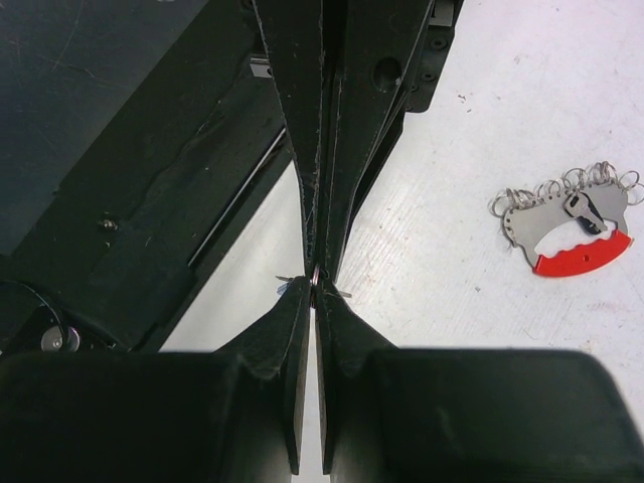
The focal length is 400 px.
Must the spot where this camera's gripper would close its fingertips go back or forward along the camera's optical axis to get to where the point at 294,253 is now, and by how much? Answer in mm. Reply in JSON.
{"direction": "forward", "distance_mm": 221}

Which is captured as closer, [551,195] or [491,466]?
[491,466]

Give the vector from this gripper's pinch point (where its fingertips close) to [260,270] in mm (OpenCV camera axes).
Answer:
(-52, 9, 215)

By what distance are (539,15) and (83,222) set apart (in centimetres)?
52.7

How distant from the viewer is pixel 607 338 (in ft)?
1.31

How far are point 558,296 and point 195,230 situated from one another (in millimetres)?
365

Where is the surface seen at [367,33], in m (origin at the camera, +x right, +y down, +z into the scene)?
(0.013, -0.055, 0.104)

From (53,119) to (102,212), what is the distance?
9.9 centimetres

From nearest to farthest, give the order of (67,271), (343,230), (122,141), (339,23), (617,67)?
(339,23), (343,230), (67,271), (122,141), (617,67)

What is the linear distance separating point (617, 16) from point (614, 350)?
14.99 inches

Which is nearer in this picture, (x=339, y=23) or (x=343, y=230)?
(x=339, y=23)

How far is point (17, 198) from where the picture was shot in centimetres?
34.5

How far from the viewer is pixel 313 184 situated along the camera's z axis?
133 mm

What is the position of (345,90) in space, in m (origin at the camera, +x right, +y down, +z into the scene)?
(0.008, -0.044, 0.115)

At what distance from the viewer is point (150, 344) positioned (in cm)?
34.6

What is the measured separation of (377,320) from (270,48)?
299 mm

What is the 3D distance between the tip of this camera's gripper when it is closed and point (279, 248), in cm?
22.3

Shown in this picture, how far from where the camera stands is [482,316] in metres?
0.39

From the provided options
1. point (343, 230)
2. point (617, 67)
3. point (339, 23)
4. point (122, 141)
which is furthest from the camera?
point (617, 67)

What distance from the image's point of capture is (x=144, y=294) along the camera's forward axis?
0.35m

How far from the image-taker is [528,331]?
39.1 centimetres

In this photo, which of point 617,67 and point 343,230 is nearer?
point 343,230

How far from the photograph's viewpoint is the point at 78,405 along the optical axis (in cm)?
3.1

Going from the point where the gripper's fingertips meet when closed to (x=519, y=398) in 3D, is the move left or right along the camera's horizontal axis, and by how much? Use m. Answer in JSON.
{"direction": "right", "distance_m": 0.019}

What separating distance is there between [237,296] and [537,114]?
0.37 meters

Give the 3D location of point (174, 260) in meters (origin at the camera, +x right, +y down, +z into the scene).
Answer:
(-0.131, 0.018, 0.357)

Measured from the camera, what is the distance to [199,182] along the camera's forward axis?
1.211ft
